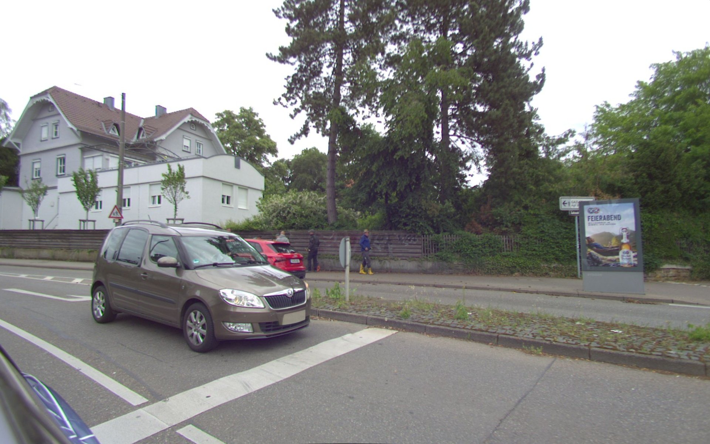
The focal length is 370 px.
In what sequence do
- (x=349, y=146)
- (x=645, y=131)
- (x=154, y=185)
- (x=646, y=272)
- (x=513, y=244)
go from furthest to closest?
(x=154, y=185) > (x=645, y=131) > (x=349, y=146) > (x=513, y=244) > (x=646, y=272)

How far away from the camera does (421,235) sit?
15.3 metres

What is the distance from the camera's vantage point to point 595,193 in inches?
607

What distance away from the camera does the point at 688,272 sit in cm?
1464

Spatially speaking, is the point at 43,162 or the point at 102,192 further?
the point at 43,162

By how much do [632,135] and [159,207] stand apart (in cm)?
2911

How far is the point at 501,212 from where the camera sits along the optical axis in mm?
15071

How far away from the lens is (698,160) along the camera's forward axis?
14867 mm

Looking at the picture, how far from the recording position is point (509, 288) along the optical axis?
1114 cm

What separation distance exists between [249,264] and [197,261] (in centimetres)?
71

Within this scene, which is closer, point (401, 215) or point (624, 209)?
point (624, 209)

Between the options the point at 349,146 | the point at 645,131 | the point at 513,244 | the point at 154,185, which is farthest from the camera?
the point at 154,185

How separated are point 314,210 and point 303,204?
64 centimetres

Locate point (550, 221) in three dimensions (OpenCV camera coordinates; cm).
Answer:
(813, 1, 1492)

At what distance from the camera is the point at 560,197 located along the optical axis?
48.9 ft

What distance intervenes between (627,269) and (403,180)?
763cm

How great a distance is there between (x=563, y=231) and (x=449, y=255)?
4581 mm

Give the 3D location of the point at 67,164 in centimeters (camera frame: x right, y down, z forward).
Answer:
(-2495, -483, 3264)

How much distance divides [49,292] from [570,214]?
17.5 metres

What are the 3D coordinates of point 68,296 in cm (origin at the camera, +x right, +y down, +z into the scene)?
(-657, 171, 864)

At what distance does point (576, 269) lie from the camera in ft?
48.6

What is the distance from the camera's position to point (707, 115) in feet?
54.3

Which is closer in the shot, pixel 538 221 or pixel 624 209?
pixel 624 209
